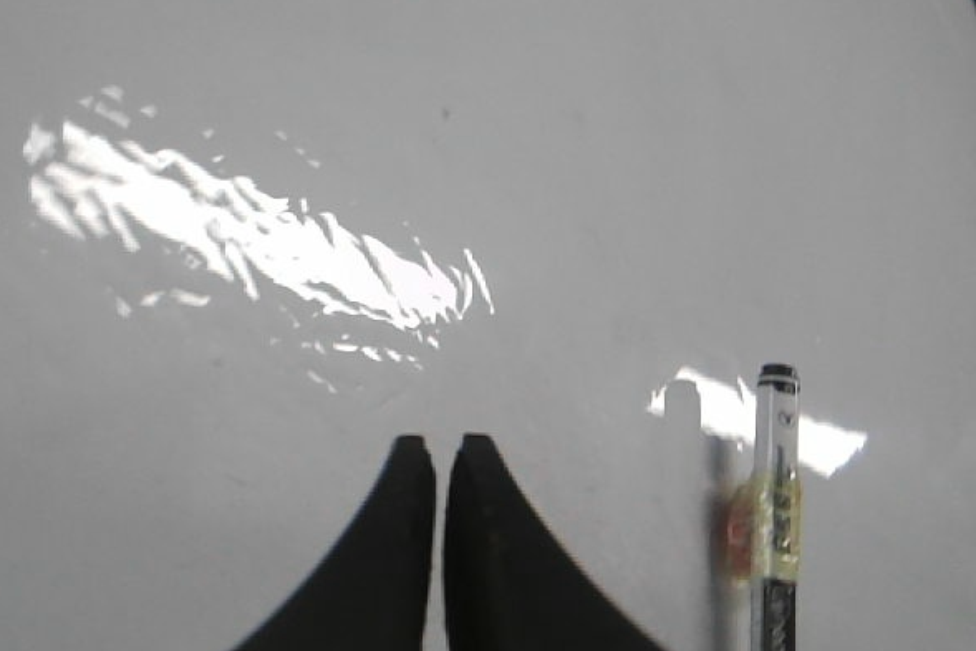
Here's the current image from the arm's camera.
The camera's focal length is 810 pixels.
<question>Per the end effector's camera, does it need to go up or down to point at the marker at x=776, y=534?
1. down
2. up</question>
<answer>1.</answer>
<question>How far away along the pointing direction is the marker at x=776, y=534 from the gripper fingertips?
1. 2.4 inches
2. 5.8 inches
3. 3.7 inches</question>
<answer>2.</answer>
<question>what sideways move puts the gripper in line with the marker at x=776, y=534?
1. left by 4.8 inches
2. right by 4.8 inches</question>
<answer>2.</answer>
